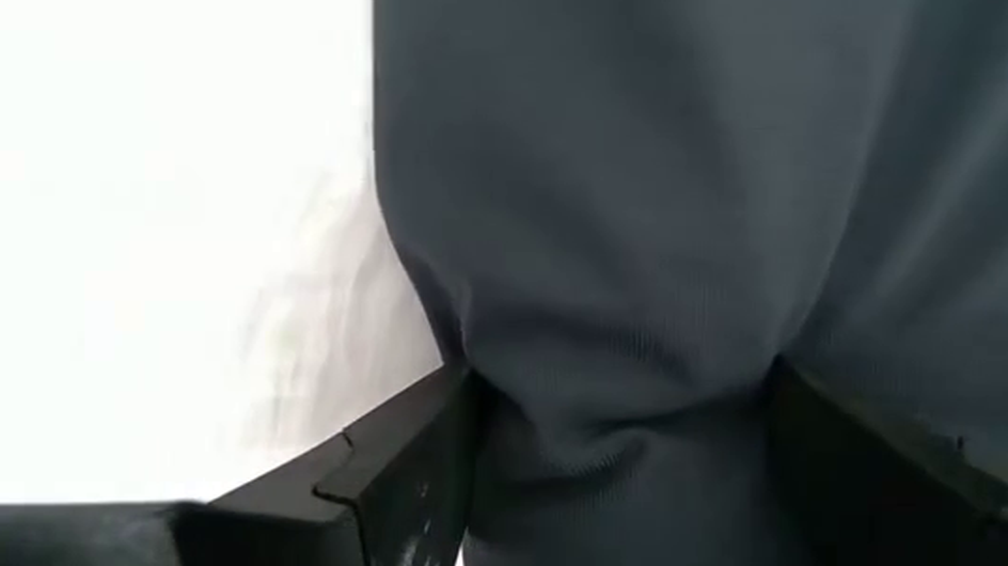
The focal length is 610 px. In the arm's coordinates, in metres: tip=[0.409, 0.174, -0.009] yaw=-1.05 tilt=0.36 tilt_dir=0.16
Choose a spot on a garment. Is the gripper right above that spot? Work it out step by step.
Garment: at (751, 149)
Where the gripper would land: (628, 385)
Error right in the picture ≈ 0.017 m
Error up in the picture ≈ 0.040 m
Picture right, in the arm's axes = (cos(yaw), sin(yaw)) = (cos(-1.05), sin(-1.05)) = (0.498, -0.867)
Picture up, in the arm's axes = (-sin(yaw), cos(yaw)) = (0.867, 0.498)
Move = error right × picture right + error up × picture up = 0.017 × (0.498, -0.867) + 0.040 × (0.867, 0.498) = (0.043, 0.005) m
Target = tip + move = (0.409, 0.174) + (0.043, 0.005) = (0.452, 0.179) m
Length of the move = √(0.043² + 0.005²) = 0.043 m
Lined up (within 0.02 m)? 0.043 ≥ 0.02, so no
